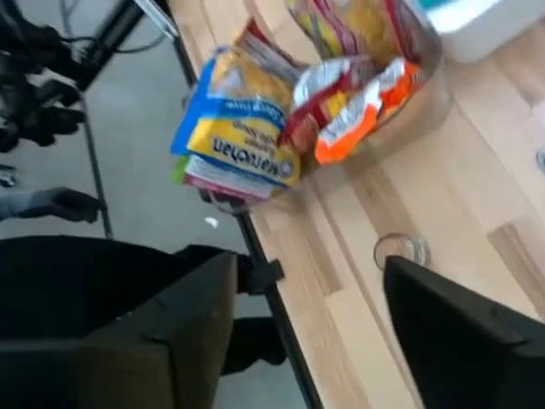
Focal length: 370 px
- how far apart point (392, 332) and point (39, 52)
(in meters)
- Looks like 0.773 m.
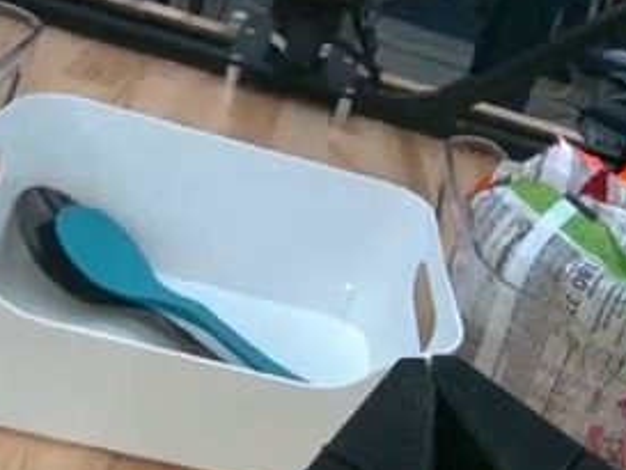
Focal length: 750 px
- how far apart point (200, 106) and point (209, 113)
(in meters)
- Looks like 0.015 m.
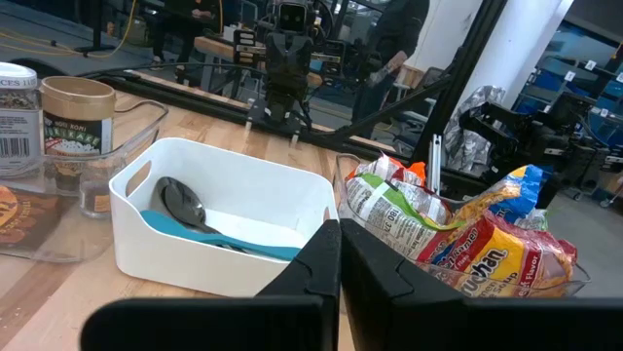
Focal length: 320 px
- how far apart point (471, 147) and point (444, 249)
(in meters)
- Looks like 2.307 m.
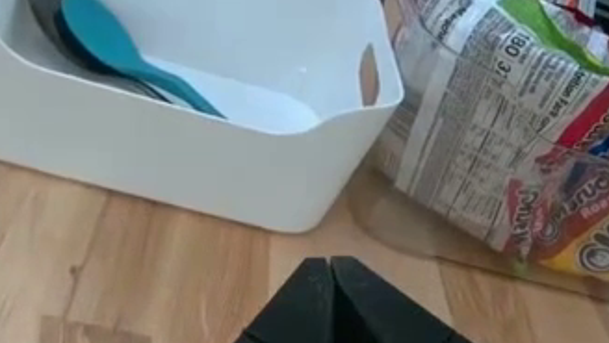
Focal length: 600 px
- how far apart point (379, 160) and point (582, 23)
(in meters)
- Looks like 0.139 m.
